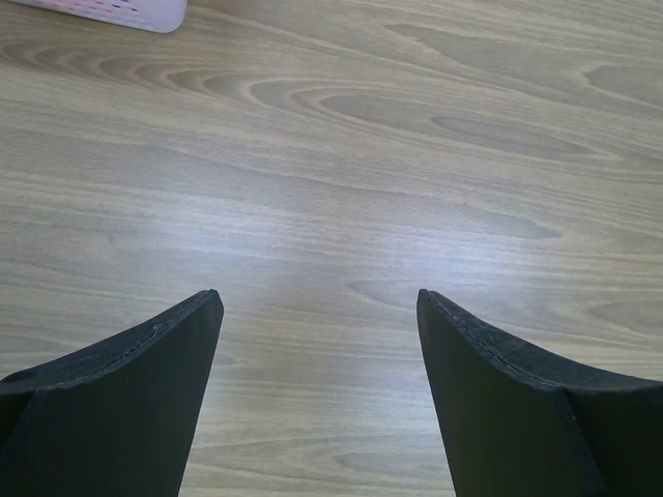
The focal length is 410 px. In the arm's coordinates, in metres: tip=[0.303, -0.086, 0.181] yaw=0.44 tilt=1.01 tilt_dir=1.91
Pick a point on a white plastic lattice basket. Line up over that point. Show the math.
White plastic lattice basket: pixel (162, 16)
Spot straight below the gripper: (293, 299)
Offset right in the picture: about -0.094 m
Offset up in the picture: about 0.192 m
Picture right, in the arm's axes = (cos(yaw), sin(yaw)) = (cos(0.44), sin(0.44)) = (0.905, 0.426)
Picture up, in the arm's axes = (-sin(yaw), cos(yaw)) = (-0.426, 0.905)
Move = offset right * picture right + offset up * picture up = -0.094 * (0.905, 0.426) + 0.192 * (-0.426, 0.905) = (-0.167, 0.134) m
Target = tip + move = (0.303, -0.086) + (-0.167, 0.134) = (0.136, 0.048) m
Length of the move = sqrt((-0.167)^2 + 0.134^2) = 0.214 m
Lined up before moving (within 0.02 m)? 0.214 >= 0.02, so no
